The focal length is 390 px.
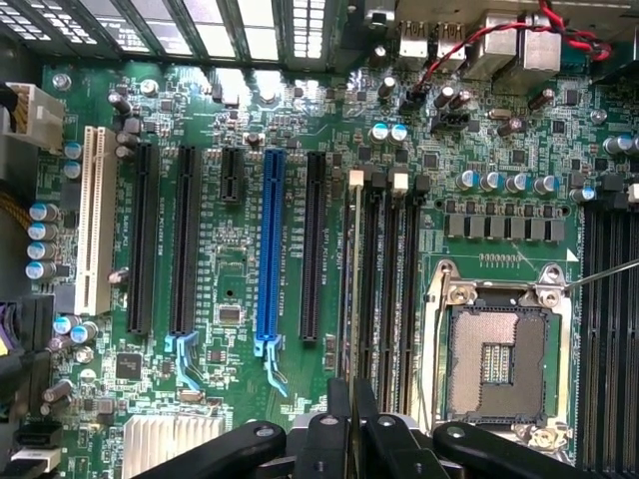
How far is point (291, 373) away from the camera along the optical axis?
0.196 meters

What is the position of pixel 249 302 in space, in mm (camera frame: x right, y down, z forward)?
(-35, 29, 195)

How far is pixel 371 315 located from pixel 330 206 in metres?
0.059

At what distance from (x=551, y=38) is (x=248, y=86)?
14.1 centimetres

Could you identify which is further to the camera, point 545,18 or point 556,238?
point 556,238

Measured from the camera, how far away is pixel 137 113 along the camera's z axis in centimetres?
19.3

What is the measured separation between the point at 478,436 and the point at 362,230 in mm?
118

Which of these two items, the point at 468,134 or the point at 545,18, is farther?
the point at 468,134

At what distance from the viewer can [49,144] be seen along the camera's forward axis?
18.2 centimetres

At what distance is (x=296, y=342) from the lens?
7.72 inches

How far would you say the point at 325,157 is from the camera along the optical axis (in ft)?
0.648

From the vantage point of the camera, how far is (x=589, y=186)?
7.98 inches

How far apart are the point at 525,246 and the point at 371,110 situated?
0.347ft

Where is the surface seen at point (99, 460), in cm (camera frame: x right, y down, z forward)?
(-10.8, 10.6, 19.0)

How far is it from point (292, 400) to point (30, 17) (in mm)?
205

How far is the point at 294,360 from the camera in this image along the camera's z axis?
0.642 feet

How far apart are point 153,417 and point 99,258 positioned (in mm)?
81

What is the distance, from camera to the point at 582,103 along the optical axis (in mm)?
204

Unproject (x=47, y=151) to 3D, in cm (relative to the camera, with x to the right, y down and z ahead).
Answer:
(-13.3, -4.6, 19.0)

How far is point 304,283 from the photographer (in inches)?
7.58
